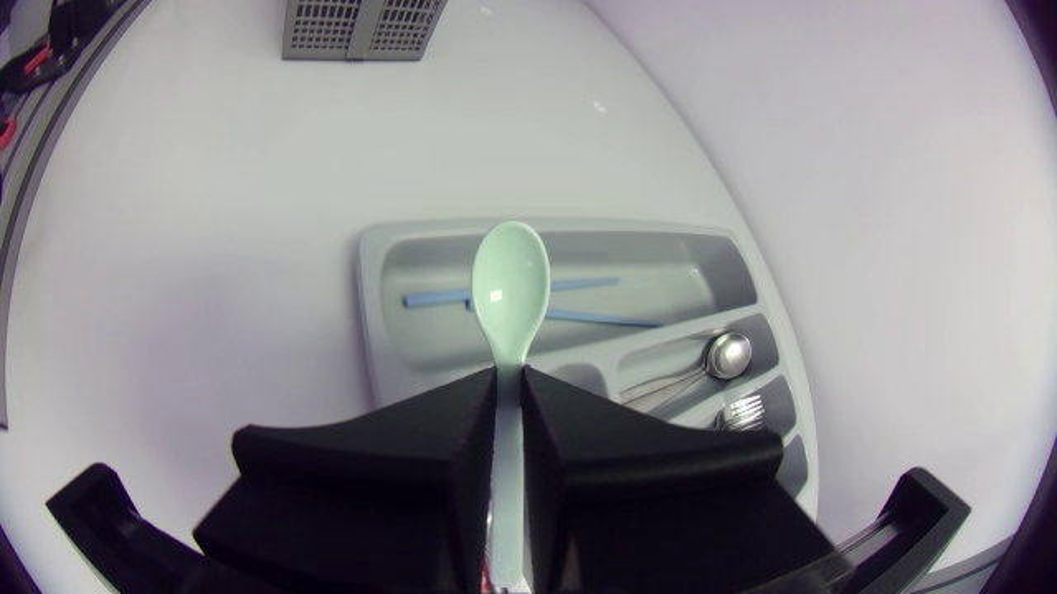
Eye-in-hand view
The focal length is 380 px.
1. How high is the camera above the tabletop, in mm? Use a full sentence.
The camera is 202 mm above the tabletop.
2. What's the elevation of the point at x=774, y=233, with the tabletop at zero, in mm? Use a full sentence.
Relative to the tabletop, the height of the point at x=774, y=233 is 33 mm.
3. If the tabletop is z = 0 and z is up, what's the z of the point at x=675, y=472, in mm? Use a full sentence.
The point at x=675, y=472 is 171 mm above the tabletop.
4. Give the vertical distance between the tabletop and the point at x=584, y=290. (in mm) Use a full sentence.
Relative to the tabletop, the height of the point at x=584, y=290 is 0 mm.
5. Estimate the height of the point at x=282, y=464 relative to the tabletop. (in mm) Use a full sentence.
Relative to the tabletop, the height of the point at x=282, y=464 is 149 mm.
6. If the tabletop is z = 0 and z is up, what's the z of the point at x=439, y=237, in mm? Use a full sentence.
The point at x=439, y=237 is 35 mm above the tabletop.
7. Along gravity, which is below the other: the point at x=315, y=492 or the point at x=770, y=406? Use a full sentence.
The one that's lower is the point at x=770, y=406.
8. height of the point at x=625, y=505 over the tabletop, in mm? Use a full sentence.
Measured up from the tabletop, the point at x=625, y=505 is at 166 mm.
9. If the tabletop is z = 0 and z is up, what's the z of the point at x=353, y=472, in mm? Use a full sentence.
Relative to the tabletop, the height of the point at x=353, y=472 is 154 mm.
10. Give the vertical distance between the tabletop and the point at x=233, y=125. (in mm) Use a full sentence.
Measured up from the tabletop, the point at x=233, y=125 is at 0 mm.
